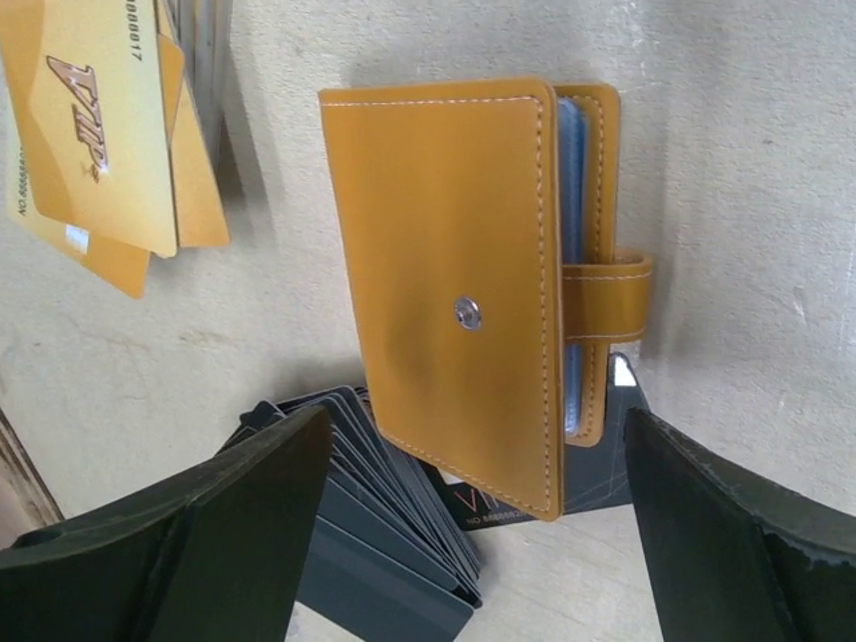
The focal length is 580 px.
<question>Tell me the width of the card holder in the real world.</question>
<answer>0.08 m.</answer>
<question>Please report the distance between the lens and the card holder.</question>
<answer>0.13 m.</answer>
